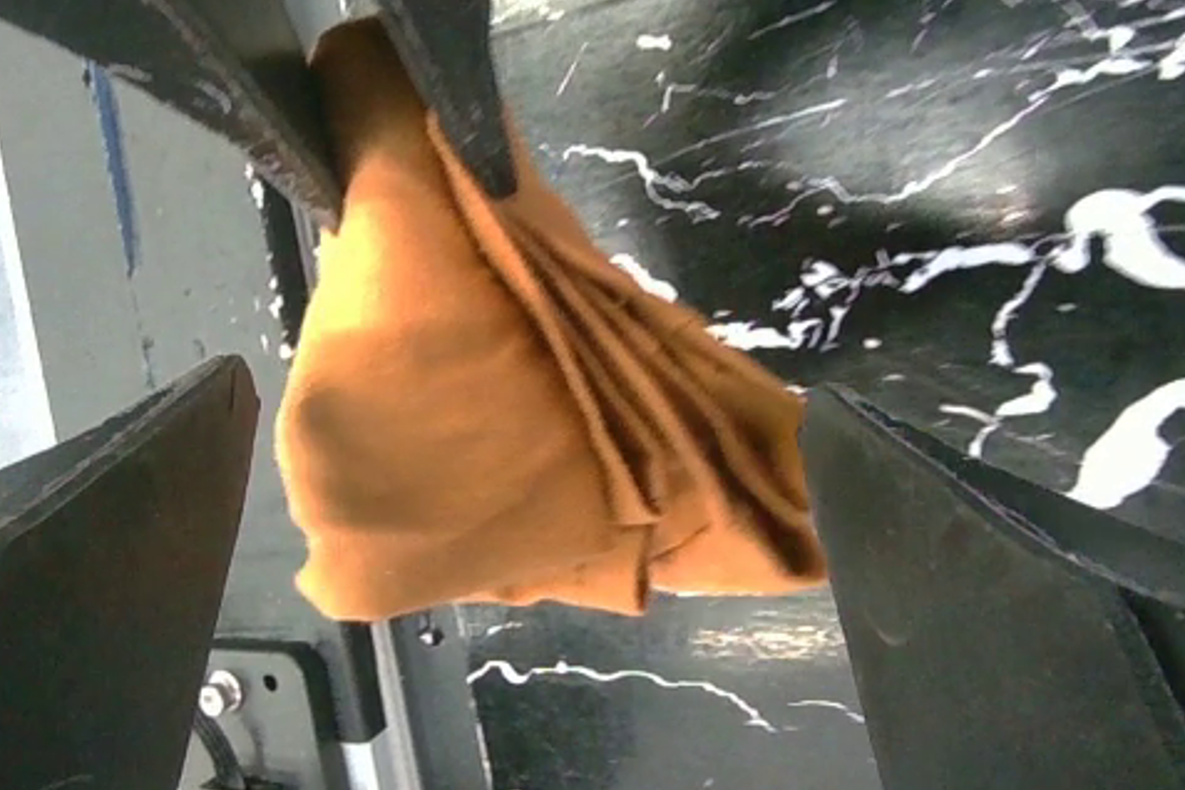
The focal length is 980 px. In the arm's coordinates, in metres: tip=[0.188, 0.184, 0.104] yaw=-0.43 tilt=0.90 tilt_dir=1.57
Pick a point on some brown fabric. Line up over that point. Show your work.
Brown fabric: at (510, 428)
Going straight down, the gripper lands at: (519, 404)
Offset right in the picture ~ -0.001 m
Offset up in the picture ~ -0.004 m
Picture right, in the arm's axes = (cos(yaw), sin(yaw)) = (cos(-0.43), sin(-0.43)) = (0.909, -0.417)
Picture up, in the arm's axes = (-sin(yaw), cos(yaw)) = (0.417, 0.909)
Move = offset right * picture right + offset up * picture up = -0.001 * (0.909, -0.417) + (-0.004) * (0.417, 0.909) = (-0.003, -0.003) m
Target = tip + move = (0.188, 0.184) + (-0.003, -0.003) = (0.185, 0.181) m
Length of the move = sqrt((-0.003)**2 + (-0.003)**2) = 0.004 m
Already lined up (within 0.02 m)? 0.004 < 0.02, so yes
